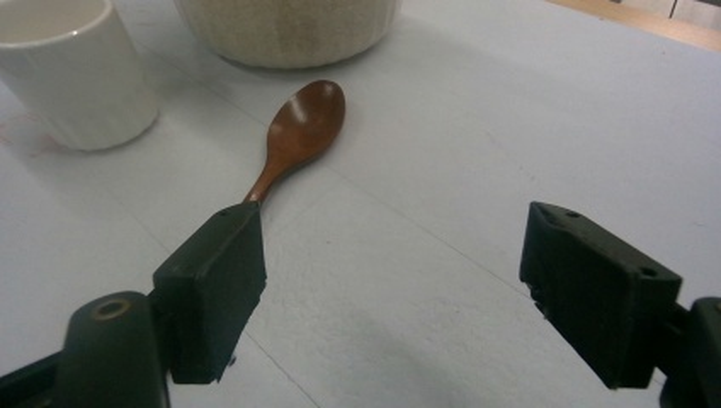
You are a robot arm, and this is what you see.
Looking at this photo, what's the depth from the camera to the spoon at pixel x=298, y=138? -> 21.4 centimetres
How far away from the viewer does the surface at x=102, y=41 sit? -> 18.2 centimetres
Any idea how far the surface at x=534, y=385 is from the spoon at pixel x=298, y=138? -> 16.6 centimetres
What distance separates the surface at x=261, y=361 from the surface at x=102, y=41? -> 17.2 centimetres
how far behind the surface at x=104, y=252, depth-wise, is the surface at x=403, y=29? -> 13.5 centimetres
